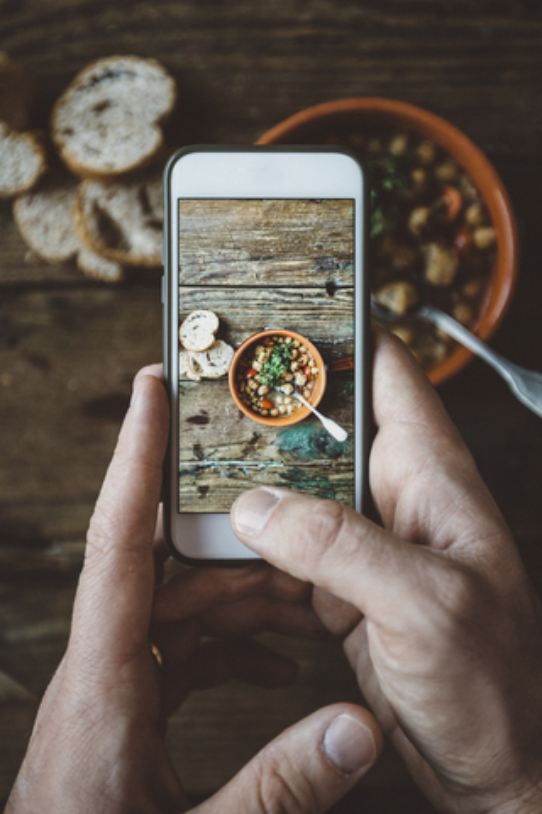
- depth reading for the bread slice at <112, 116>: 399 mm.
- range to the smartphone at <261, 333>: 303 mm.
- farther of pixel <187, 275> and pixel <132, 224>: Pixel <132, 224>.
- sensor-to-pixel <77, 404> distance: 401 mm.
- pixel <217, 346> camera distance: 308 mm.
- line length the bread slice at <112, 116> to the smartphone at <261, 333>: 173 mm.
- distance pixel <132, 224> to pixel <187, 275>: 106 mm.
